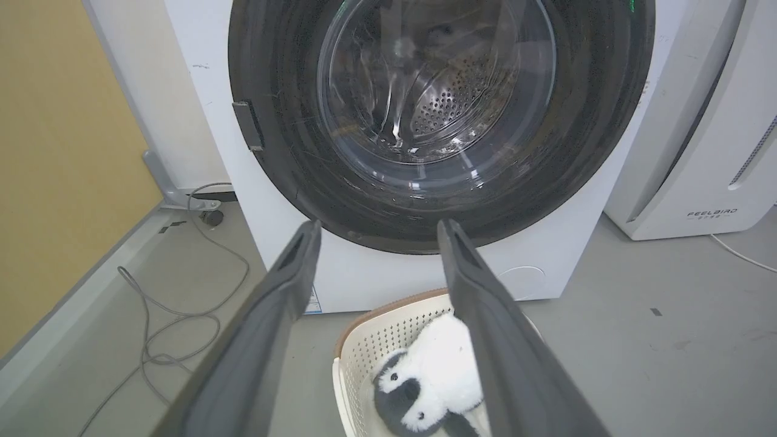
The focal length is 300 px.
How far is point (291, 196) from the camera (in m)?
0.43
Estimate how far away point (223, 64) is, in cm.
35.3
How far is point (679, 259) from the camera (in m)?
0.74
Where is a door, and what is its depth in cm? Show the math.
Location: (291, 151)
Edge pixels: (240, 127), (631, 127)
Size in the image = 631 - 240 = 391 px
True size ≈ 49.2 cm
Depth = focal length · true size / size in the image = 300 · 49.2 / 391 = 37.7 cm
